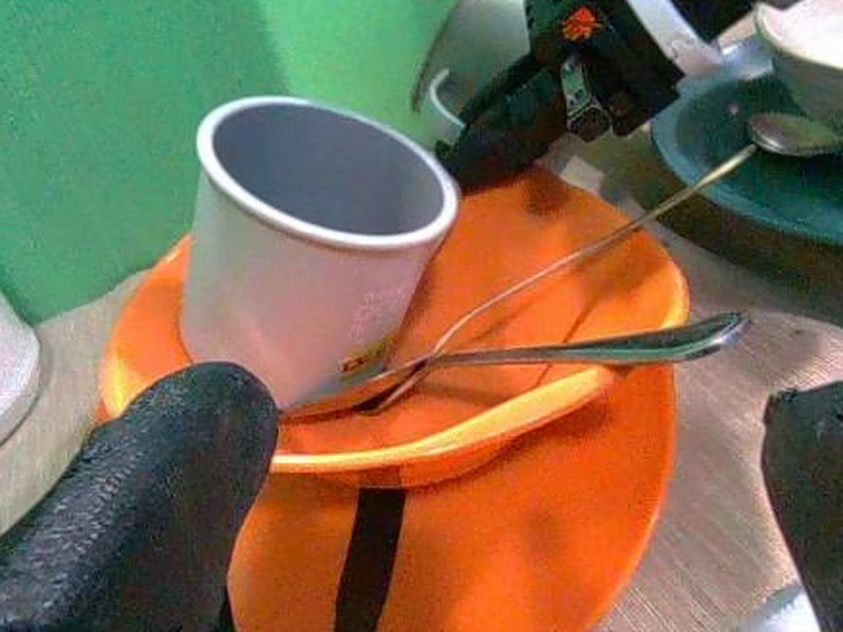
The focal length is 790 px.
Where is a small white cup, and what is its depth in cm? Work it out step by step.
Position in the image: (335, 252)
Endpoints: (198, 198), (407, 304)
Size in the image = sqrt((407 - 198)**2 + (304 - 198)**2) = 234 px
Real size ~ 6.9 cm
Depth = focal length * real size / size in the image = 790 * 6.9 / 234 = 23.3 cm
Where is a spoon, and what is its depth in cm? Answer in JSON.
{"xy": [676, 344], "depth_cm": 18.0}
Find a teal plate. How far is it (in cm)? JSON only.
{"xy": [820, 200], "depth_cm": 33.9}
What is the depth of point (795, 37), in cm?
35.6
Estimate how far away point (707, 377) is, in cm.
28.2
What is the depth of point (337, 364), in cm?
24.8
